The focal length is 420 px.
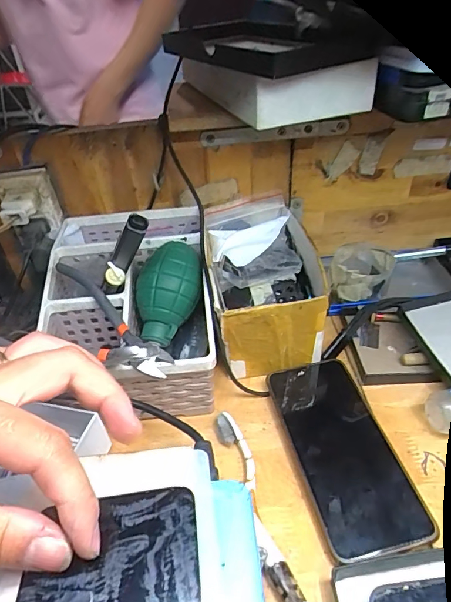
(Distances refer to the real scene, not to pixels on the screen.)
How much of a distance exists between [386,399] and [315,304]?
0.114 meters

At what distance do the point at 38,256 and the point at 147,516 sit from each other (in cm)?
33.4

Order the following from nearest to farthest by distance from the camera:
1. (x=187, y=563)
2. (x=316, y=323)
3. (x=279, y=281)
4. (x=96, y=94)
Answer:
(x=187, y=563) < (x=316, y=323) < (x=279, y=281) < (x=96, y=94)

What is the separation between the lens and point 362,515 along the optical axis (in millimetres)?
297

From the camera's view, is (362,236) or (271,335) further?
(362,236)

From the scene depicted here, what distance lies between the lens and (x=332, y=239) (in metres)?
0.523

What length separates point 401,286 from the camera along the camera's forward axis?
49.3 cm

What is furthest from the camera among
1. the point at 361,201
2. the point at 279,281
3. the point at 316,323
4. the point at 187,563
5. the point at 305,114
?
the point at 361,201

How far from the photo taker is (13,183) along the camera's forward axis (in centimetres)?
41.5

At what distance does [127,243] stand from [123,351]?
0.106 metres

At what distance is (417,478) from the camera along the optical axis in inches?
12.75

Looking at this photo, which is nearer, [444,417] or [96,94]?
[444,417]

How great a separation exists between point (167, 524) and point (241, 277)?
286 mm

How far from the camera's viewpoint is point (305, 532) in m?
0.303

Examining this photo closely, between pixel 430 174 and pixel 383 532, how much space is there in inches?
14.24

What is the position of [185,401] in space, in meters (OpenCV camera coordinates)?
(-0.035, 0.088, 0.371)

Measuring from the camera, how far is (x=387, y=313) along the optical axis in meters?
0.442

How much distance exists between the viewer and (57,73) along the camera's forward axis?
804 mm

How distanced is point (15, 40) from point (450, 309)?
86.2 cm

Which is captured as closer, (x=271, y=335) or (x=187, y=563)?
(x=187, y=563)

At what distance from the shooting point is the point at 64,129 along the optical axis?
42.1cm

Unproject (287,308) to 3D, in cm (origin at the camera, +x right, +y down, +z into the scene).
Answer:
(5.2, 0.7, 35.3)

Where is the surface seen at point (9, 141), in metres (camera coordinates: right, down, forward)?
(-0.213, -0.157, 0.418)
